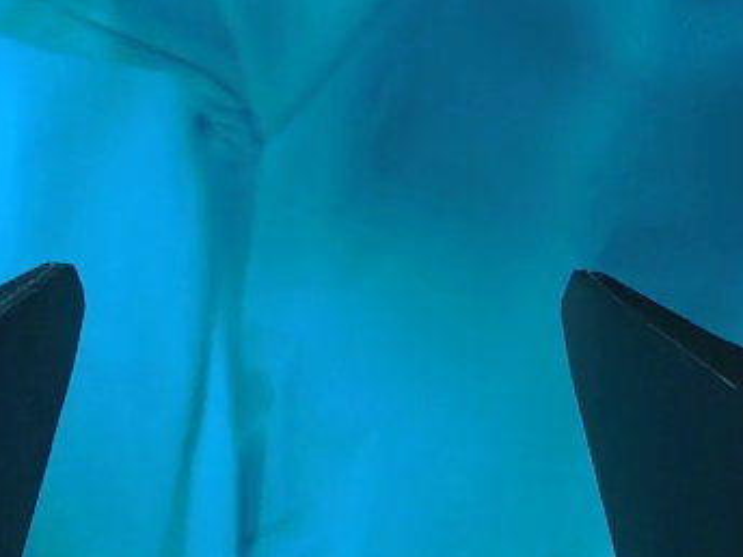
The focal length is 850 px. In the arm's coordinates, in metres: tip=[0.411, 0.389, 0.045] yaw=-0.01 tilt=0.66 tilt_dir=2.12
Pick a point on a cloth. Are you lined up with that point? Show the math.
Cloth: pixel (335, 7)
Where the gripper would land if it went straight down: (368, 233)
Offset right in the image ≈ -0.007 m
Offset up in the image ≈ 0.045 m
Image right, in the arm's axes = (cos(yaw), sin(yaw)) = (cos(-0.01), sin(-0.01)) = (1.000, -0.010)
Image up, in the arm's axes = (-sin(yaw), cos(yaw)) = (0.010, 1.000)
Move = offset right × image right + offset up × image up = -0.007 × (1.000, -0.010) + 0.045 × (0.010, 1.000) = (-0.007, 0.045) m
Goal = tip + move = (0.411, 0.389) + (-0.007, 0.045) = (0.404, 0.434) m
Length of the move = √((-0.007)² + 0.045²) = 0.046 m
Lined up (within 0.02 m)? 0.046 ≥ 0.02, so no
